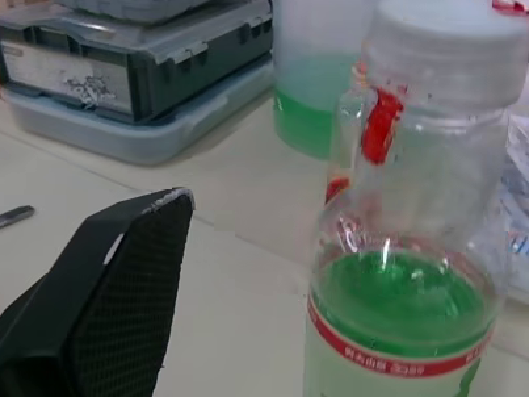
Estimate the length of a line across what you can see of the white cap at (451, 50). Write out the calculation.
True size ≈ 3.6 cm
Edges: (367, 37), (528, 62)
Apparent size = √((528 - 367)² + (62 - 37)²) = 163 px
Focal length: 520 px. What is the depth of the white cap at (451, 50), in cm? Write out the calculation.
Depth = focal length · true size / apparent size = 520 · 3.6 / 163 = 11.5 cm
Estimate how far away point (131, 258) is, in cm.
7.2
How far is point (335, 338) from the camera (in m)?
0.15
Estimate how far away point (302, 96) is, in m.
0.42
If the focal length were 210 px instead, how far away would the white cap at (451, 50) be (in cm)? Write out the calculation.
Depth = focal length · true size / apparent size = 210 · 3.6 / 163 = 4.6 cm
